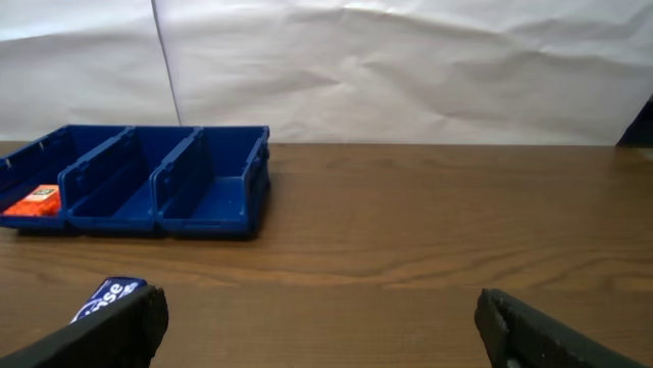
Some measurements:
The left/right gap between the gripper fingers and the blue three-compartment tray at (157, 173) measures 17.9 centimetres left.
To line the gripper up with the orange box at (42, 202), it needs to move 33.7 centimetres left.
In the pointing direction, the distance still to close between the jaws and the blue three-compartment tray is 23.6 centimetres.
The approach depth from the fingertips to the orange box is about 25.5 centimetres.
